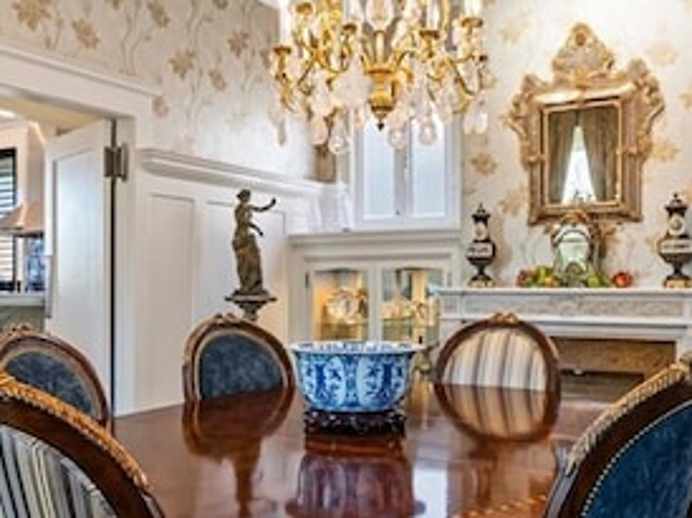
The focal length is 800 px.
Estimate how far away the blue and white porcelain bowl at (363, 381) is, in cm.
223.4
